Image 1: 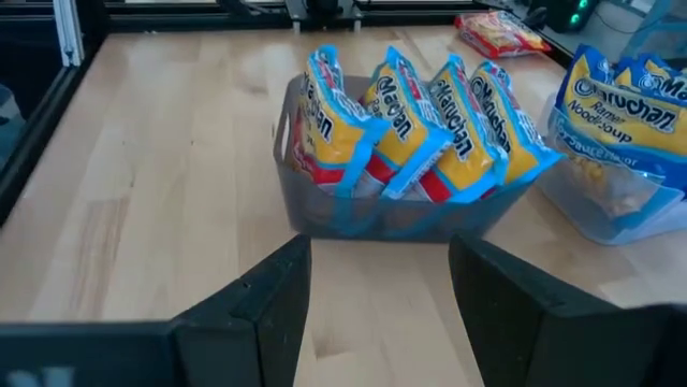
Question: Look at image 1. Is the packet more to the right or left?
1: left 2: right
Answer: 2

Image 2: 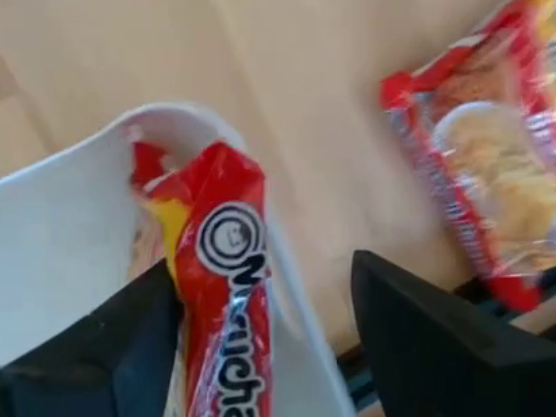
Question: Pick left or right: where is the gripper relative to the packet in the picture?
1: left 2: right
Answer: 1

